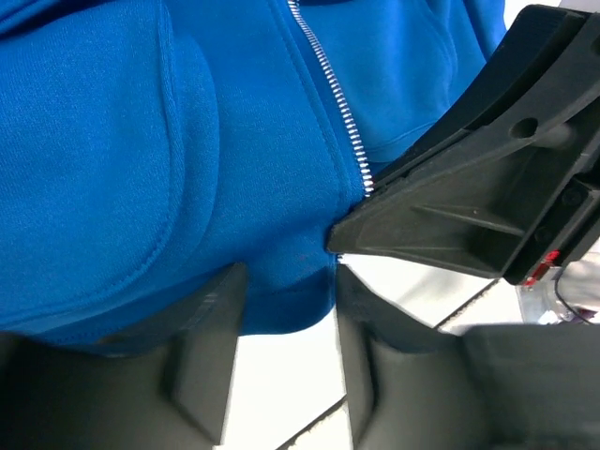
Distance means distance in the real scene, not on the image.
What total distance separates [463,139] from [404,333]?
0.344 ft

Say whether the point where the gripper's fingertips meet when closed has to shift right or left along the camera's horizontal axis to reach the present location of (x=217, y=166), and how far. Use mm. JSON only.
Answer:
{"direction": "left", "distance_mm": 24}

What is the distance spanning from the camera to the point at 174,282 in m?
0.135

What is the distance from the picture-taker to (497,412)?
30mm

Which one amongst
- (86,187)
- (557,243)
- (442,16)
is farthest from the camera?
(442,16)

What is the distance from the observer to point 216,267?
0.463 feet

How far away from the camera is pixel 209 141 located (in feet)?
0.421

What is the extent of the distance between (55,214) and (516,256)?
0.182m

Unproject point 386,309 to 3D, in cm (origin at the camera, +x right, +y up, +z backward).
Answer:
(2.1, -2.0, -9.2)

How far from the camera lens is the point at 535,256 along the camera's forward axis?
0.512ft

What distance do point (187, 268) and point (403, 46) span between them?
239 millimetres

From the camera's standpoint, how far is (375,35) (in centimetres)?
25.9

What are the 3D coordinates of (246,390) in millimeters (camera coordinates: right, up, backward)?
(-35, -99, -226)

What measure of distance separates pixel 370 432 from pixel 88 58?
140 millimetres

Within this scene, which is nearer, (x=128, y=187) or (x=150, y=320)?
(x=150, y=320)

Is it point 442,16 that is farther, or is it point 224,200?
point 442,16

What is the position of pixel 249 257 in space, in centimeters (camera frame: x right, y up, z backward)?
(-2.1, -1.1, -14.6)

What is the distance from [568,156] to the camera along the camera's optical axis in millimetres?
137

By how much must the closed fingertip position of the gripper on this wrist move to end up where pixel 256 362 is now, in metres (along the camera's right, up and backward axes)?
(-0.023, -0.066, -0.079)

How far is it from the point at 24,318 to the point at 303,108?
0.121 m

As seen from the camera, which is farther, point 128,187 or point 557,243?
point 557,243

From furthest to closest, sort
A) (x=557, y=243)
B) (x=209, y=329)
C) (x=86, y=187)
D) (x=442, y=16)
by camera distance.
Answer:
(x=442, y=16) → (x=557, y=243) → (x=86, y=187) → (x=209, y=329)

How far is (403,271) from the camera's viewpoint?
11.72 inches

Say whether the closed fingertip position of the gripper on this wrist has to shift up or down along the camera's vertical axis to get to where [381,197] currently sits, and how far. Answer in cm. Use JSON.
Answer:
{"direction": "up", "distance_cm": 3.0}

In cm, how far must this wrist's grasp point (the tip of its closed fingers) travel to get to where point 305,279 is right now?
1.0

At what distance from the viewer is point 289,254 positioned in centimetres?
15.1

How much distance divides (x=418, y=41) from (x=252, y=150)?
21.4cm
